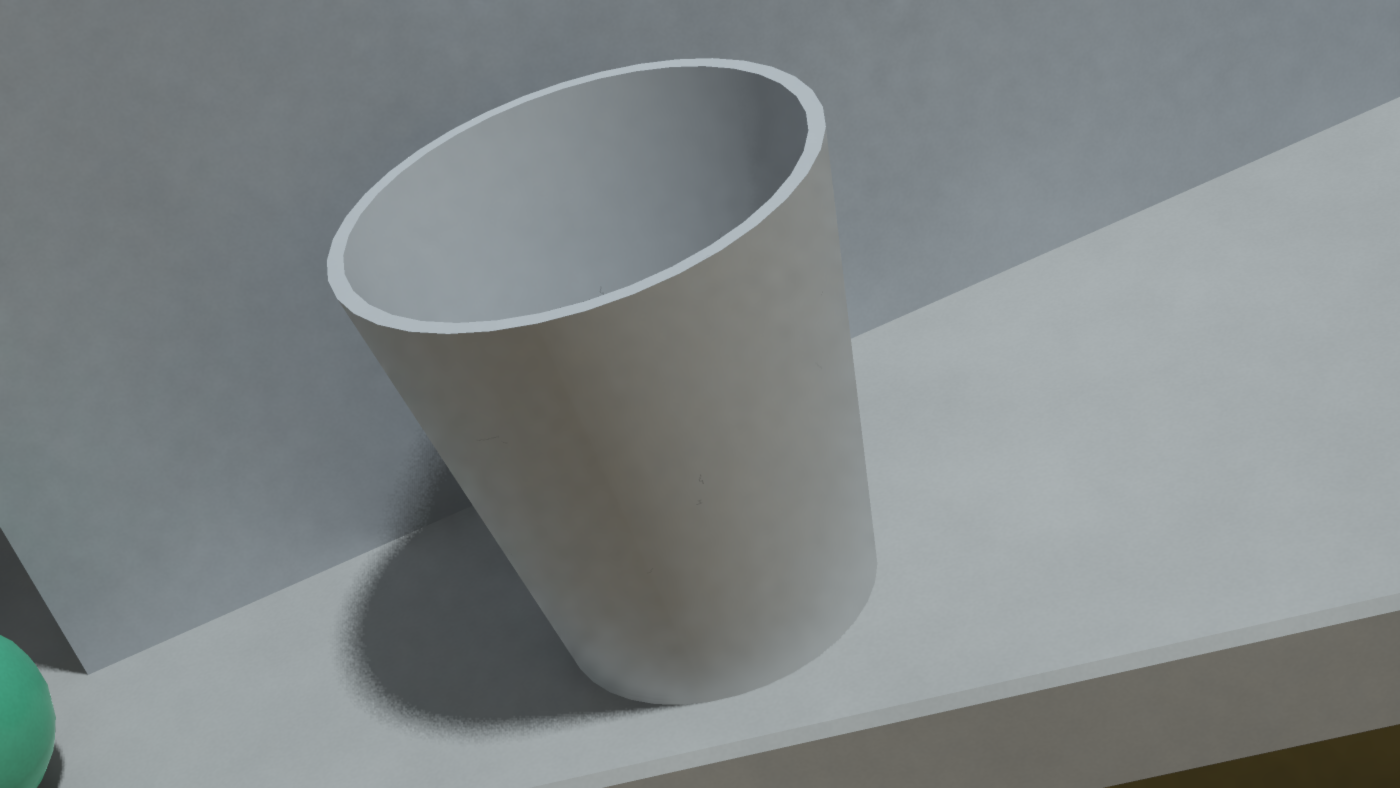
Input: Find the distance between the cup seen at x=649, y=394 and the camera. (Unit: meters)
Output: 0.328 meters
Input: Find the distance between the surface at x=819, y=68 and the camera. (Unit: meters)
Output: 0.432 meters
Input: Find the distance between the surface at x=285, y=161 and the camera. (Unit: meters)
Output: 0.405 meters
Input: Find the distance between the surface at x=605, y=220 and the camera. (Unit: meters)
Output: 0.400 meters
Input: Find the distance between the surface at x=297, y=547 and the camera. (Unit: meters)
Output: 0.444 meters
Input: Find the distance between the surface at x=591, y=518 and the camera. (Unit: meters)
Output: 0.346 meters
